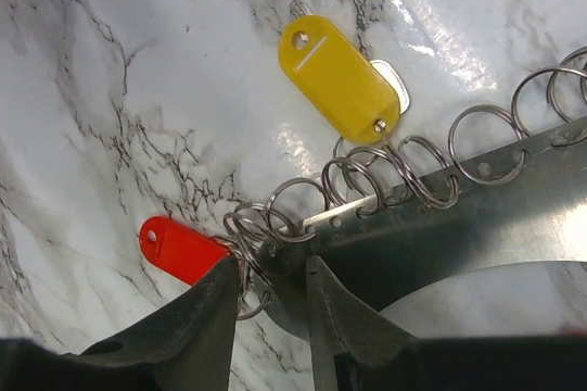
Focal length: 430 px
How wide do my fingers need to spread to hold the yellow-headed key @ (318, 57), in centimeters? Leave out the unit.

2.1

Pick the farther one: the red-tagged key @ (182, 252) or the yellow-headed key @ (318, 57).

red-tagged key

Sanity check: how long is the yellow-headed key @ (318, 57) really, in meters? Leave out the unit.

0.048

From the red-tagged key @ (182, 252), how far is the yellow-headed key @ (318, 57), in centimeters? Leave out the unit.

9.4

